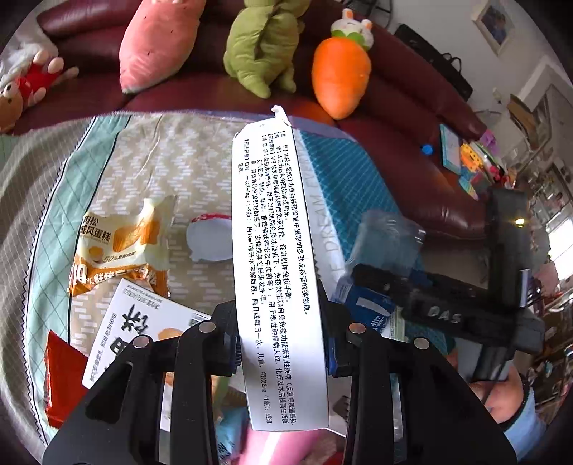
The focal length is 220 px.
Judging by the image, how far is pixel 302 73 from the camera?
26.01 inches

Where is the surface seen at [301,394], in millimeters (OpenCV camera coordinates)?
(8, 63, 69)

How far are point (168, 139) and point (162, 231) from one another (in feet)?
0.66

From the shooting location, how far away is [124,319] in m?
0.12

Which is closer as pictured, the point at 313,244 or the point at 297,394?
the point at 297,394

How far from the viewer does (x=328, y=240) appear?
0.30 metres

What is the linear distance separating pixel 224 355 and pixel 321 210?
28.2 cm

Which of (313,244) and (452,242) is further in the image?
(452,242)

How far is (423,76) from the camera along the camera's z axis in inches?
30.30

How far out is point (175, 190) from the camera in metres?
0.26

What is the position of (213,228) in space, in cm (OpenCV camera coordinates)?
(-7.2, -0.4, 23.3)

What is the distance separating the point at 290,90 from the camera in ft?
2.09

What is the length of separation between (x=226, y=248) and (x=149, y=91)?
593mm

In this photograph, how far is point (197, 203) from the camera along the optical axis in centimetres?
26.4

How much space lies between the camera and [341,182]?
0.38 metres

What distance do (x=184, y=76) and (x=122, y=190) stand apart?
0.56 m

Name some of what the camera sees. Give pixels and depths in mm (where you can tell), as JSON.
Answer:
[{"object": "red packet", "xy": [59, 379]}, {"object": "long white carton", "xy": [279, 268], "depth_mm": 88}, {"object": "snack wrapper", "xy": [118, 247], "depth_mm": 172}, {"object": "biscuit box", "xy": [112, 334], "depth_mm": 110}]

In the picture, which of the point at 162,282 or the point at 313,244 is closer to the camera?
the point at 162,282
